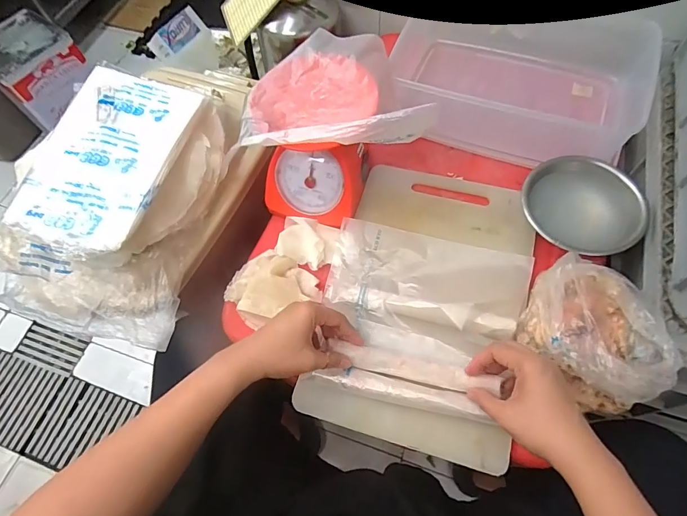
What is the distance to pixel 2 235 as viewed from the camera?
0.502m

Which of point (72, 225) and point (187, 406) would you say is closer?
point (187, 406)

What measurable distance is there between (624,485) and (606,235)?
12.92 inches

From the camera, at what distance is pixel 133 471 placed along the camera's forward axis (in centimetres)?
34.0

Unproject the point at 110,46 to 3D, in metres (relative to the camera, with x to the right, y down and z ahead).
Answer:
(-0.997, -0.903, 1.710)

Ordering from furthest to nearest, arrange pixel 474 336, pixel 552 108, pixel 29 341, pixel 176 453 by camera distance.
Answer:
pixel 29 341 > pixel 552 108 > pixel 474 336 > pixel 176 453

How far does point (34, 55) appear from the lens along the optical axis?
1187 millimetres

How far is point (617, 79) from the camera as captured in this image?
2.294 feet

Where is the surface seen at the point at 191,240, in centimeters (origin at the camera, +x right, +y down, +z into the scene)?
(-22.8, -2.6, 59.9)

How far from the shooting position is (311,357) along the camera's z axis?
43.4 centimetres

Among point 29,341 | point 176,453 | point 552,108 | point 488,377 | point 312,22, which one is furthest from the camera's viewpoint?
point 29,341

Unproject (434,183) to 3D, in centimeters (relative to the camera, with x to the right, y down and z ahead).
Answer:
(14.6, -12.0, 64.4)

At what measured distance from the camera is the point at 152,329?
1.797ft

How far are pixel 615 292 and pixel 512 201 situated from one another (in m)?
0.206

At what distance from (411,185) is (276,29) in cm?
43.7

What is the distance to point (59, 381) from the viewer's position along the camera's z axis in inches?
45.12

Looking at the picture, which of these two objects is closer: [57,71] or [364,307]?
[364,307]

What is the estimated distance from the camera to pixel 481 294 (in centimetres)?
50.1

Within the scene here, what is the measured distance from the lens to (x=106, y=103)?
22.56 inches

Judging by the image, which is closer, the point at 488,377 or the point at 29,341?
the point at 488,377

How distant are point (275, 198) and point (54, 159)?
29.7 cm

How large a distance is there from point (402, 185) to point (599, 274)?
0.300 meters

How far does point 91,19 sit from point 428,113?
1.986 metres
